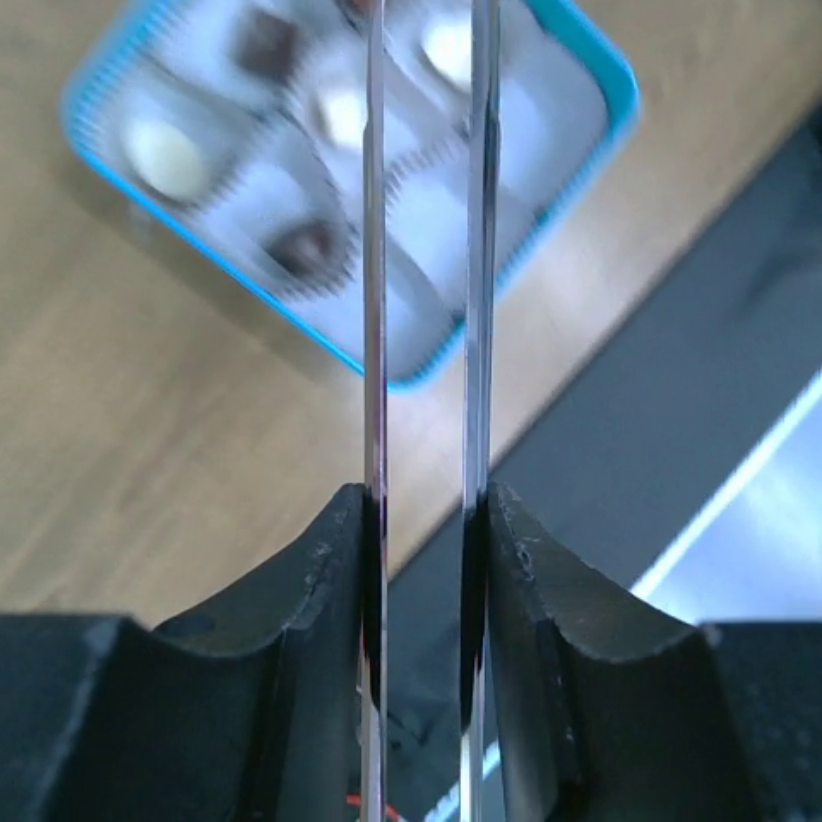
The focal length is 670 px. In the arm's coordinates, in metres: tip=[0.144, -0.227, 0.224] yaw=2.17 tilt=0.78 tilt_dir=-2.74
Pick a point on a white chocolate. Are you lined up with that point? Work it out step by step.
White chocolate: at (166, 161)
Where the gripper would land if lowered straight down: (353, 401)
Gap right in the picture ≈ -0.084 m
Gap up in the picture ≈ 0.114 m
Picture right, in the arm's axes = (cos(yaw), sin(yaw)) = (cos(2.17), sin(2.17)) = (-0.564, 0.826)
Picture up, in the arm's axes = (-sin(yaw), cos(yaw)) = (-0.826, -0.564)
Move = gap right × picture right + gap up × picture up = -0.084 × (-0.564, 0.826) + 0.114 × (-0.826, -0.564) = (-0.047, -0.134) m
Target = tip + move = (0.144, -0.227) + (-0.047, -0.134) = (0.097, -0.361) m
Length of the move = √((-0.047)² + (-0.134)²) = 0.142 m
Lined up (within 0.02 m)? 0.142 ≥ 0.02, so no
